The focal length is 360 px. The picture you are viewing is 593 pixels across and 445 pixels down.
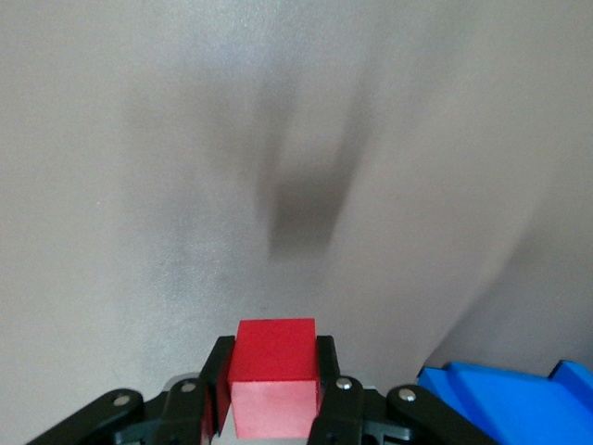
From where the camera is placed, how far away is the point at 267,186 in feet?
0.68

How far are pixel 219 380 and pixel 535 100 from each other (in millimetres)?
223

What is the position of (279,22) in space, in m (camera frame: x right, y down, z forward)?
(-0.009, -0.099, 0.176)

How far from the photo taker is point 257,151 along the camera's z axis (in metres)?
0.20

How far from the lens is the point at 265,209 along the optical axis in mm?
212

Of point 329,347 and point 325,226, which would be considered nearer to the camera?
point 329,347

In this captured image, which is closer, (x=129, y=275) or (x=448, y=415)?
(x=448, y=415)

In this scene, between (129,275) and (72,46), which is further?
(129,275)

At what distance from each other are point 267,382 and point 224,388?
16 millimetres

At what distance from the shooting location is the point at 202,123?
19.0 centimetres

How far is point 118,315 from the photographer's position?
0.750ft

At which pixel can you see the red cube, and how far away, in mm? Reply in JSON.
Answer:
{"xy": [274, 375], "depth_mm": 138}

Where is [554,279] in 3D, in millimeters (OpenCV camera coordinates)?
(186, 40, 258)

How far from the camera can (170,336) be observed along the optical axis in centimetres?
23.9

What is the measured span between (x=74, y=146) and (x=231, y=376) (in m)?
0.14

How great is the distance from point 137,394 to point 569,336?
31.7cm

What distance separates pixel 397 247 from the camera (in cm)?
23.3

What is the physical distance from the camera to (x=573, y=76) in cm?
20.2
